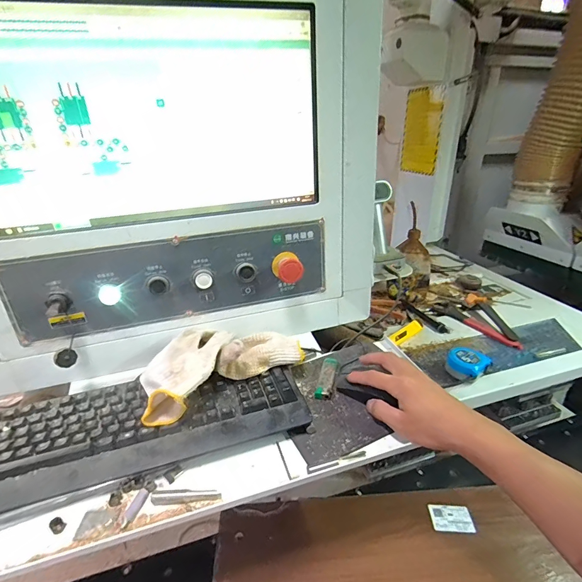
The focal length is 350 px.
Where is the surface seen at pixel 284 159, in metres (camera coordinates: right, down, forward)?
(-0.010, -0.193, 0.516)

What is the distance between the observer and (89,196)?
45.9cm

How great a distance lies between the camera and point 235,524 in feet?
1.793

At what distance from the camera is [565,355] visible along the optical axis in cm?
72.6

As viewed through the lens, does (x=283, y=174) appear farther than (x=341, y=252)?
No

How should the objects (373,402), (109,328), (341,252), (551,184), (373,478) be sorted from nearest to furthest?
(373,402), (109,328), (341,252), (373,478), (551,184)

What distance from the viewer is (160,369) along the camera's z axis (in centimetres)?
47.4

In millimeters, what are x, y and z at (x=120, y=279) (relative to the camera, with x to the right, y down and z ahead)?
(-242, -16, 502)

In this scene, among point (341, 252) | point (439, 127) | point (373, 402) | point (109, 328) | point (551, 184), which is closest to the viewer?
point (373, 402)

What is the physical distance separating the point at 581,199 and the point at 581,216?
0.053 metres

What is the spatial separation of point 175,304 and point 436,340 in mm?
578

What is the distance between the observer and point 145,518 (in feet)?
1.204

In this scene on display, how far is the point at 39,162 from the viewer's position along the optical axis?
1.409 feet

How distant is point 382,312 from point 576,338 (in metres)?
0.425

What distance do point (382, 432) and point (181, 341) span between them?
0.983 ft

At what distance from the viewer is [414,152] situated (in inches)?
52.90

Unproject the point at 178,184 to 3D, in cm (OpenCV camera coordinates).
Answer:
(-15.6, -14.8, 49.0)

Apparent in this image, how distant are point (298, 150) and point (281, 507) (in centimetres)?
55.6

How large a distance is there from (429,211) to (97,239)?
119.3 cm

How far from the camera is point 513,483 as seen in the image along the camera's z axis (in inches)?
14.01

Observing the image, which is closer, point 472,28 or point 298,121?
point 298,121

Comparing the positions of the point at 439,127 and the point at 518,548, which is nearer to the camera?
the point at 518,548

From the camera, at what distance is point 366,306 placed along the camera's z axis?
25.21 inches
